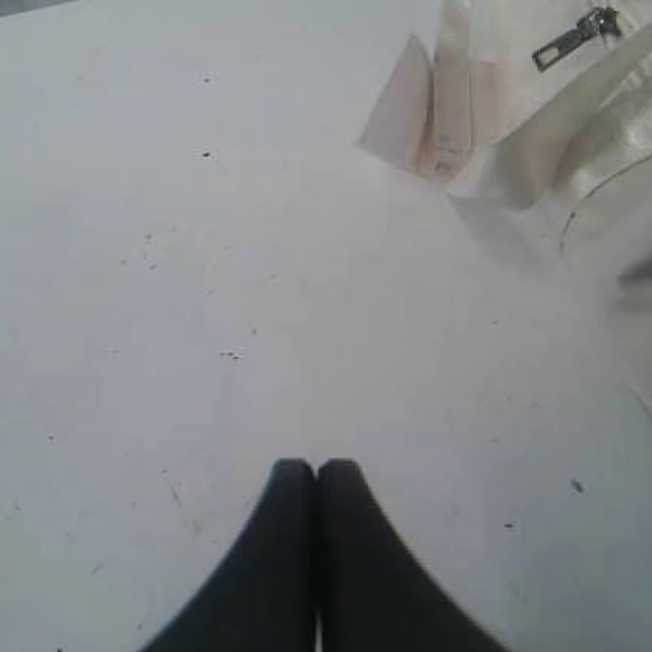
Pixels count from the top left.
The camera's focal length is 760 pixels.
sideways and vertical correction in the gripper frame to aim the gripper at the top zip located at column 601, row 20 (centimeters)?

Right 12.2 cm, then up 7.3 cm.

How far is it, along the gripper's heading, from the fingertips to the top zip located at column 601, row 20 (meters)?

0.241 m.

